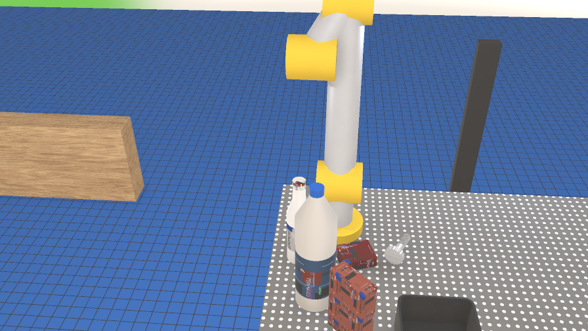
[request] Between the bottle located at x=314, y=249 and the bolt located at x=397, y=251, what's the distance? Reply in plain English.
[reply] Close to 0.9 ft.
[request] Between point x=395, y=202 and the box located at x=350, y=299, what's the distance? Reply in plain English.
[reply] Close to 1.7 ft.
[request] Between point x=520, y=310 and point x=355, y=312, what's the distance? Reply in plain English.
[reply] Close to 1.3 ft.
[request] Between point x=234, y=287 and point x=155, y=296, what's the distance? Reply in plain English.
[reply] Close to 1.1 ft.
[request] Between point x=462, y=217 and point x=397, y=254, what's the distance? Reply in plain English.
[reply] Close to 0.9 ft.
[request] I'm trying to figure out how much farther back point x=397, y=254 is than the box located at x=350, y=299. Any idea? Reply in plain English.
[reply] by 0.8 ft
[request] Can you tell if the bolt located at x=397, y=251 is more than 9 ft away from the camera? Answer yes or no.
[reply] no
